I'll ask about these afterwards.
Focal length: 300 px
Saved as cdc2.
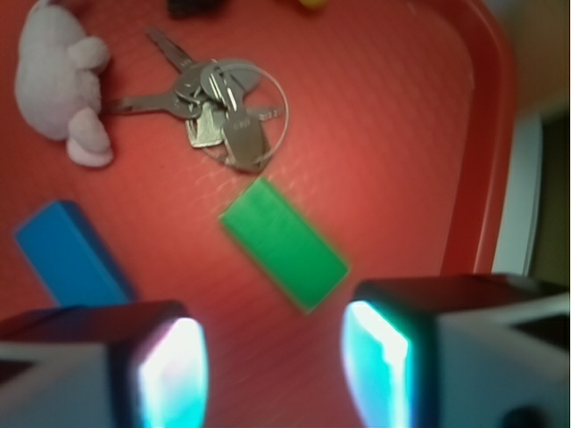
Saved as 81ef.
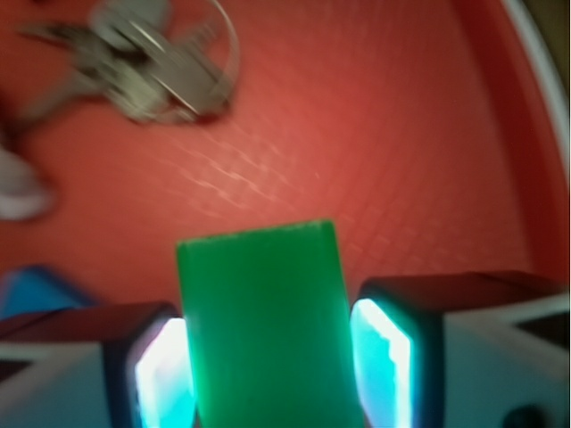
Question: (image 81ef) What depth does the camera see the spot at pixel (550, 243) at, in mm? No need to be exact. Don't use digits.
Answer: one hundred ten millimetres

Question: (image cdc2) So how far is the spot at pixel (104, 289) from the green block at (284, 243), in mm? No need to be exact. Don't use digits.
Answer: eighty-four millimetres

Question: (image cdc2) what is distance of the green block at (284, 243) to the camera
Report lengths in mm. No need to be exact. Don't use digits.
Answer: one hundred forty millimetres

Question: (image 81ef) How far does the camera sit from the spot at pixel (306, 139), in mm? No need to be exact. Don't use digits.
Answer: one hundred twelve millimetres

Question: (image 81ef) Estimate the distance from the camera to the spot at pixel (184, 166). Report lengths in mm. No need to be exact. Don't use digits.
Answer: one hundred eight millimetres

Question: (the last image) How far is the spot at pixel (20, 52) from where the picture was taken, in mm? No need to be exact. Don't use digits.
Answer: one hundred three millimetres

